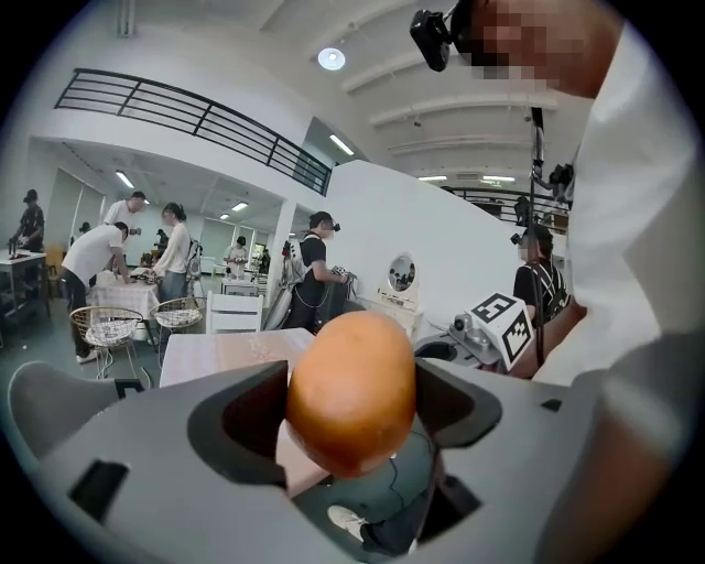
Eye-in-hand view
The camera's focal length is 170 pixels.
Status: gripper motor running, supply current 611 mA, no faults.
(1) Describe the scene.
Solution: A gripper holds a rounded orange-brown object in a large white room with an upper level. Several people are standing around, some gathered at a table on the left and others wearing headgear. Wire chairs, a white chair and a round mirror are also in view.
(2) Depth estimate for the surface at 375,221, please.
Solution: approx. 10.0 ft
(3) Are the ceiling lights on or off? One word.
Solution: On
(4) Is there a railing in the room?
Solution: Yes, a dark railing runs along the upper level.
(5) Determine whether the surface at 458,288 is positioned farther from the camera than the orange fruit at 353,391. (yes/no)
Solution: yes
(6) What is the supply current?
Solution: 611 mA
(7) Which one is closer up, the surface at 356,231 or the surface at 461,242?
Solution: the surface at 461,242
